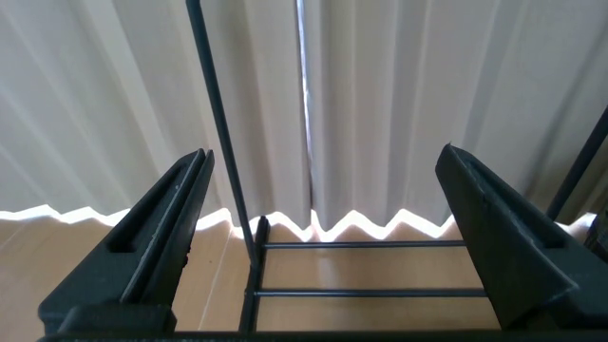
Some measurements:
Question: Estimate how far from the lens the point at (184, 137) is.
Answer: 35.9 inches

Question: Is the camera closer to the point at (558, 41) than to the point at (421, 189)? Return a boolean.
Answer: true

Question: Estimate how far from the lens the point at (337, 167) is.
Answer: 36.7 inches

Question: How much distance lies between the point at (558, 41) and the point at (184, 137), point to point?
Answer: 37.5 inches

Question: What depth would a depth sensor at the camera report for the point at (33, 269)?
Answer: 41.7 inches

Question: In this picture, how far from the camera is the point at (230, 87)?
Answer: 30.9 inches

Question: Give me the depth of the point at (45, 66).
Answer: 31.6 inches

